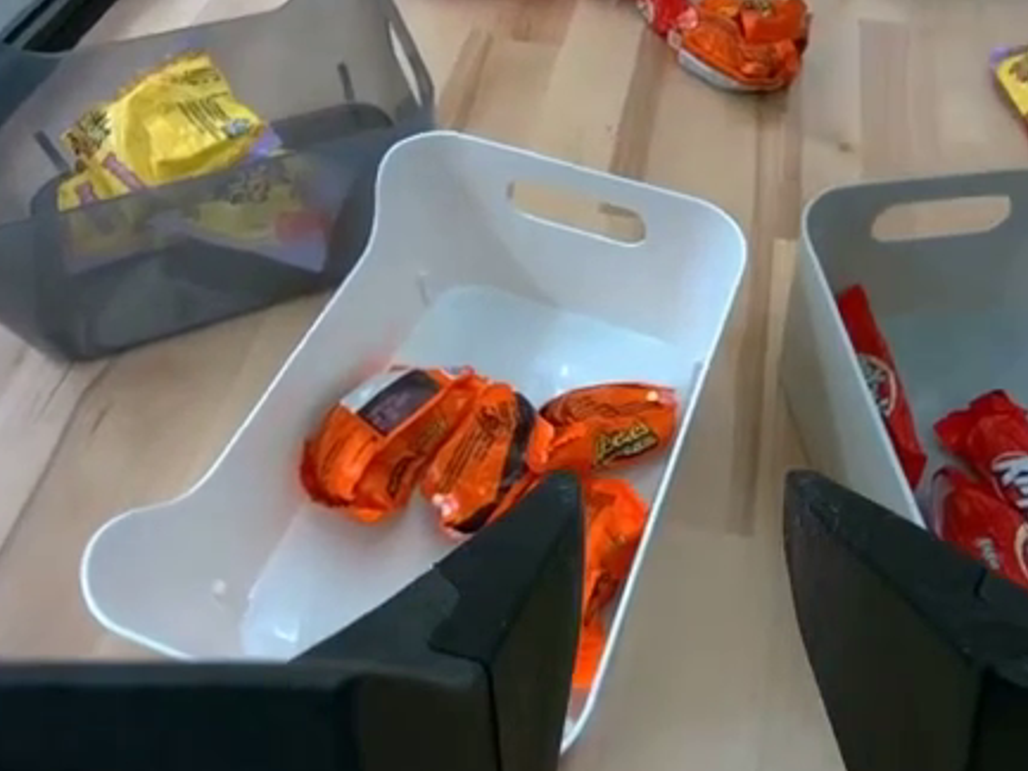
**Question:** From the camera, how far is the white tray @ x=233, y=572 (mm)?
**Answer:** The distance between the lens and the white tray @ x=233, y=572 is 257 mm.

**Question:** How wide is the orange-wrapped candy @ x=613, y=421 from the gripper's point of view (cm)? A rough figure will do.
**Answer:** The width of the orange-wrapped candy @ x=613, y=421 is 3 cm.

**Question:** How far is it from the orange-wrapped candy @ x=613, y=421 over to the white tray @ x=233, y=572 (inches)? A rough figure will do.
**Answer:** The estimated distance from the white tray @ x=233, y=572 to the orange-wrapped candy @ x=613, y=421 is 6 in.

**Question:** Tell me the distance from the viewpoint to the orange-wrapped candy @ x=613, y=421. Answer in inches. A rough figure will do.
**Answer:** The orange-wrapped candy @ x=613, y=421 appears at a camera distance of 11 in.

